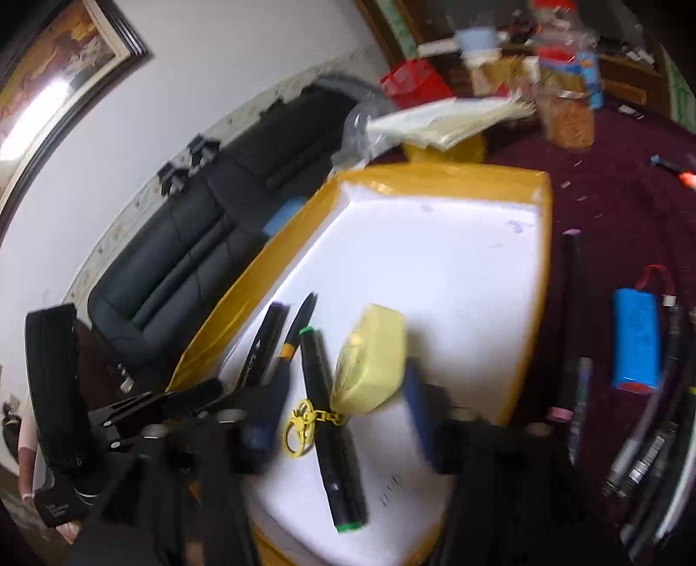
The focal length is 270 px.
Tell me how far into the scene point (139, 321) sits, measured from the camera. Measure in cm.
approx. 87.0 centimeters
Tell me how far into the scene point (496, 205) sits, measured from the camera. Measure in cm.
approx. 20.6 centimeters
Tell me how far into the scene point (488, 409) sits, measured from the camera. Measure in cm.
approx. 12.4 centimeters
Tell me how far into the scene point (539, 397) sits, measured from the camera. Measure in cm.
approx. 11.6 centimeters
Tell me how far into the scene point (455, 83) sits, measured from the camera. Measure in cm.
approx. 96.4 centimeters
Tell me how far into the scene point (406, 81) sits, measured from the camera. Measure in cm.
approx. 81.7 centimeters
